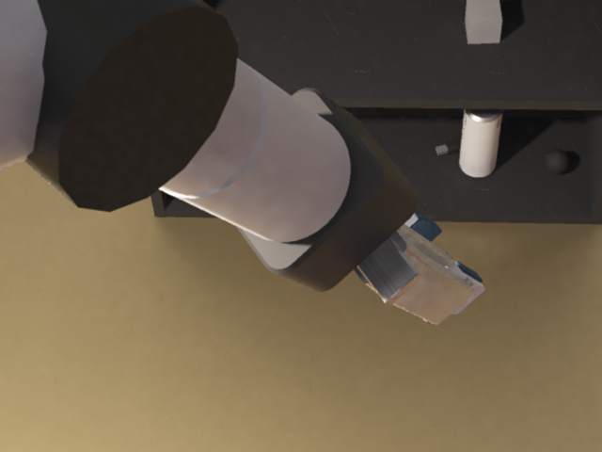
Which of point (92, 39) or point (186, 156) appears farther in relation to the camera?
point (186, 156)

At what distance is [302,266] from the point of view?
1.616 ft

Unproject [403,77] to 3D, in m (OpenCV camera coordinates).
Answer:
(0.134, -0.194, 1.782)

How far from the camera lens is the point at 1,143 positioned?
33.5 centimetres

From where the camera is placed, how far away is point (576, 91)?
1.758 metres

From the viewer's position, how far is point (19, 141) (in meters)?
0.340

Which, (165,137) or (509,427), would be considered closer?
(165,137)

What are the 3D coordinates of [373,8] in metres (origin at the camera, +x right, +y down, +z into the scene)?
(0.100, -0.296, 1.857)

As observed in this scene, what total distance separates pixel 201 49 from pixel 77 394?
1.522m

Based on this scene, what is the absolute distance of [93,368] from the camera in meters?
1.854

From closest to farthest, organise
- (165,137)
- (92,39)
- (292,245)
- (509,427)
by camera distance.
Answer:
(92,39) < (165,137) < (292,245) < (509,427)

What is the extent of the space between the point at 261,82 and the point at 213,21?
76 millimetres

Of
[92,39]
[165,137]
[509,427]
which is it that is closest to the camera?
[92,39]

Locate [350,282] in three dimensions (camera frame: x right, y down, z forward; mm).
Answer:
(70, 80, 1920)

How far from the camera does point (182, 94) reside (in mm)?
365

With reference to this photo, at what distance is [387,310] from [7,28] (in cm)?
157.9

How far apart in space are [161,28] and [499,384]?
60.17 inches

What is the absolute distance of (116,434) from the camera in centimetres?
179.4

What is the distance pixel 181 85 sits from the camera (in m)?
0.362

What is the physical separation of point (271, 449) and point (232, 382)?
0.113 metres

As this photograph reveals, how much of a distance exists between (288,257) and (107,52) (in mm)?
174

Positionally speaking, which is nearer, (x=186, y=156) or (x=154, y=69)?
(x=154, y=69)

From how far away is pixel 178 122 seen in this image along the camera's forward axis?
0.371m
